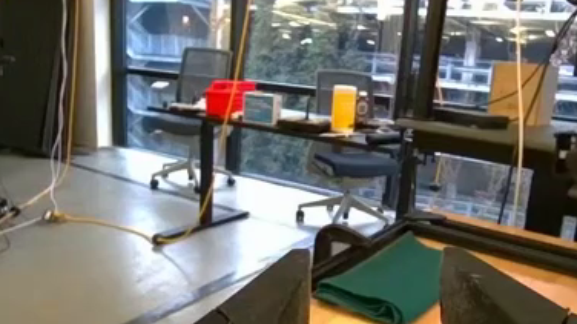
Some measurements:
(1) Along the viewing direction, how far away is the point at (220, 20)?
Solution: Maybe 4232 mm.
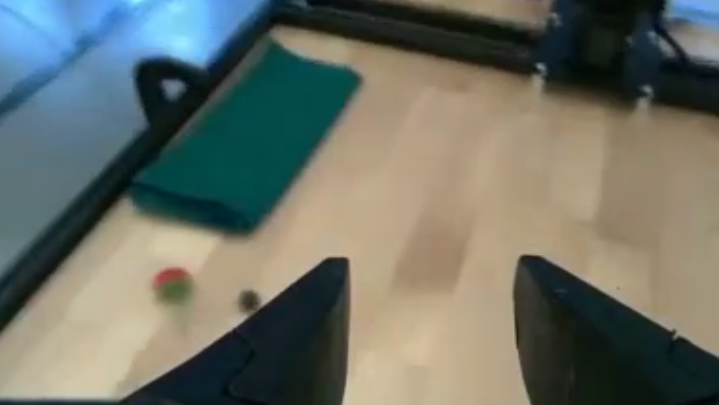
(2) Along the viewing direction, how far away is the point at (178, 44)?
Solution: Maybe 2286 mm.
